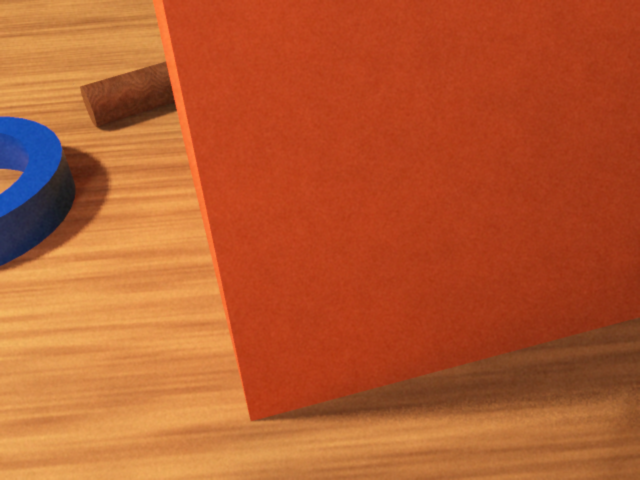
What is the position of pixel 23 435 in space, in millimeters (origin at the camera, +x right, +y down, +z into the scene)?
(-107, 70, 245)

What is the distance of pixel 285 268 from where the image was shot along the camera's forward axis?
20.2 cm

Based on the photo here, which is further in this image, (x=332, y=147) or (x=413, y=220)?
(x=413, y=220)

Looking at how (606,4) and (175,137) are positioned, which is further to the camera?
(175,137)

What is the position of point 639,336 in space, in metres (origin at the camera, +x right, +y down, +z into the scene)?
(0.123, 0.037, 0.263)

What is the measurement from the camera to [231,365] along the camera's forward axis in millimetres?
264

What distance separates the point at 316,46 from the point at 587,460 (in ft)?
0.530

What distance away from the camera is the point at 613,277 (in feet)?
0.818

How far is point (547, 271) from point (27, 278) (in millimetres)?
223

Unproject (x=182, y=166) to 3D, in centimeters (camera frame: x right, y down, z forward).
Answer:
(-7.5, -4.0, 37.0)

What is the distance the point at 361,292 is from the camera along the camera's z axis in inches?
8.57

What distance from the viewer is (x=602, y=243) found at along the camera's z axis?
235 millimetres

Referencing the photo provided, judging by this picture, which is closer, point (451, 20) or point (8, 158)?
point (451, 20)

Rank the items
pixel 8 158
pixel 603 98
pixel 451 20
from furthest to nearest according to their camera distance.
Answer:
pixel 8 158 > pixel 603 98 > pixel 451 20

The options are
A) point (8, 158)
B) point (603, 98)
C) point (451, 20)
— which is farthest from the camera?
point (8, 158)

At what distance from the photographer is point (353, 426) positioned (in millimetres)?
240

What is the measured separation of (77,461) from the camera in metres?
0.235

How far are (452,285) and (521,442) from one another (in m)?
0.059

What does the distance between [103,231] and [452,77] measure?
0.212m

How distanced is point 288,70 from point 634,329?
0.183 metres

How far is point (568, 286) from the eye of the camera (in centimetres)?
24.5

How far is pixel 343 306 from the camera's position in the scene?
219 mm

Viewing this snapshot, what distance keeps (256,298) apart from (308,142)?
55 millimetres
